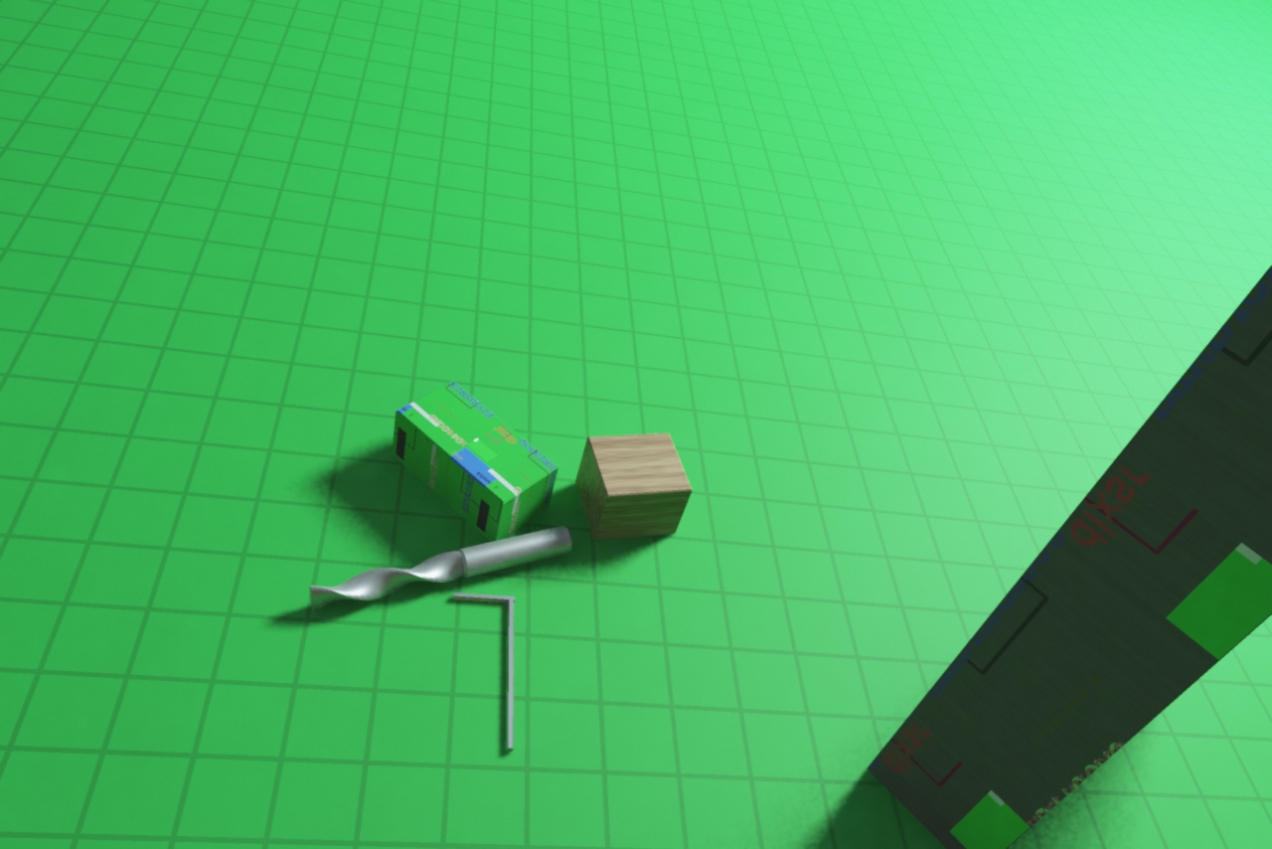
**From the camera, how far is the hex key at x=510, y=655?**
The depth is 40.6 centimeters.

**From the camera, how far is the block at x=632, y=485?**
The depth is 44.6 centimeters.

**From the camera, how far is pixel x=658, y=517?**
The depth is 46.0 centimeters.

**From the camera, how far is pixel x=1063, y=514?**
The depth is 54.5 centimeters.

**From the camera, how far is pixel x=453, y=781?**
The depth is 36.8 centimeters.

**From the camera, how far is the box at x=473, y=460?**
The depth is 43.8 centimeters.

